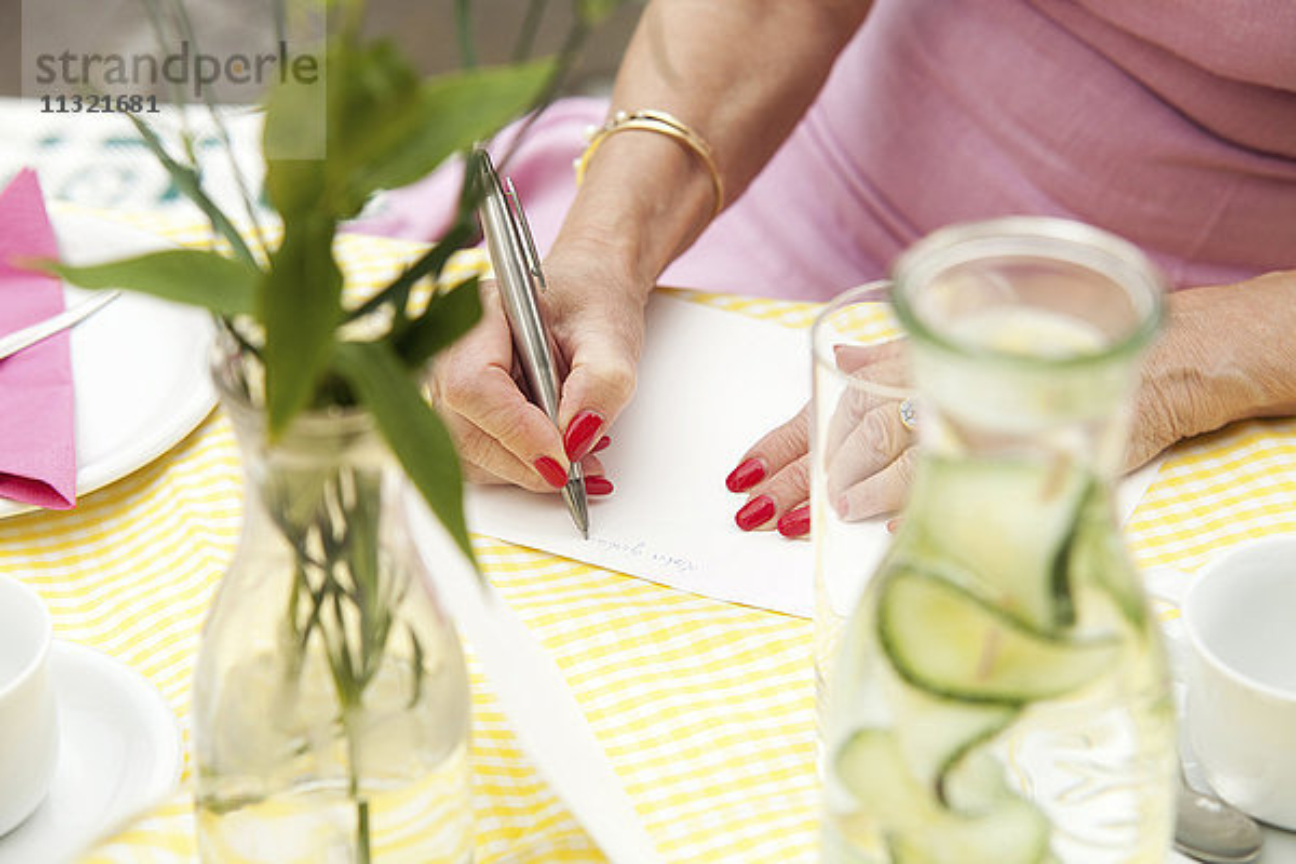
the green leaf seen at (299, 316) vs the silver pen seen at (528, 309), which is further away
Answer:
silver pen
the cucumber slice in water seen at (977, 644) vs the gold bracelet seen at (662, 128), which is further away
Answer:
gold bracelet
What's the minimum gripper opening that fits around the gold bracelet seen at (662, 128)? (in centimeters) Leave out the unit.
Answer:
5.5
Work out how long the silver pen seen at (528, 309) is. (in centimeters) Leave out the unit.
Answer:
14.1
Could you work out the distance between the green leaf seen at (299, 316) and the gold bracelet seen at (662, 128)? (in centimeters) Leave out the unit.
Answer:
55.4
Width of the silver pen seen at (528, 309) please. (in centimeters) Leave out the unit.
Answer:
1.1
